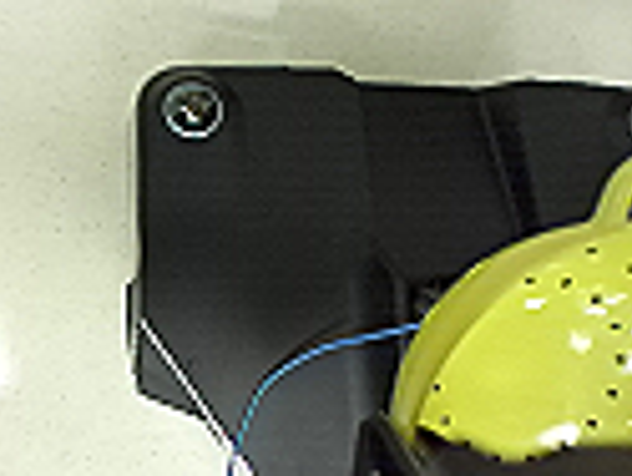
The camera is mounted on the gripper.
Find the depth of point (290, 149). I need it in centimeters.
46.2 cm.
If you stretched a string from the pale speckled floor seen at (12, 189) straight to point (98, 149), how long would it be? I need it in centimeters.
13.1 cm.
Let me know the depth of the pale speckled floor seen at (12, 189). I need it in centimeters.
65.3 cm.
Point (83, 149) is how far from the camera? I need it in centimeters.
68.0 cm.
Does the gap between the lens and point (98, 149) exceed 40 cm? (Y/N)
Y.
Figure out whether point (63, 357) or point (487, 210) is nearer the camera.
Point (487, 210).
